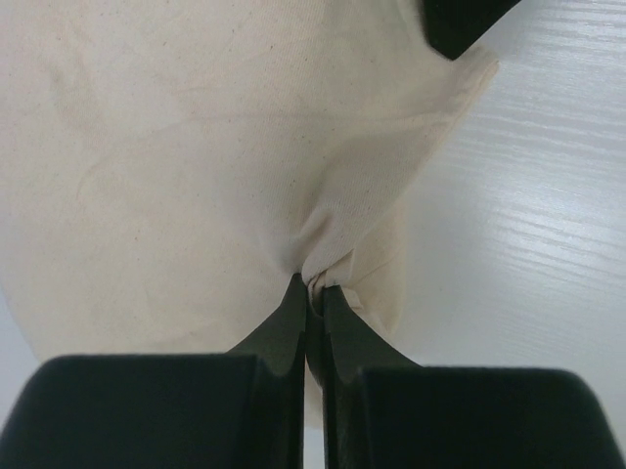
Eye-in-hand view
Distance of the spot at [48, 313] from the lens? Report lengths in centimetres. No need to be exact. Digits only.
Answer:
28
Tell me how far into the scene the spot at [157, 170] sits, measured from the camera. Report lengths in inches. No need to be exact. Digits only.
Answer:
8
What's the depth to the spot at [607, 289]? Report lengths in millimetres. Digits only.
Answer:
169
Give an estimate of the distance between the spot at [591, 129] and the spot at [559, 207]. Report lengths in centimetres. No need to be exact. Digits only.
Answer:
3
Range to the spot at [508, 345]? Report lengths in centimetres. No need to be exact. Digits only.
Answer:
19
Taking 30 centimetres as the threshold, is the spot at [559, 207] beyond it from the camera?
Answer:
No
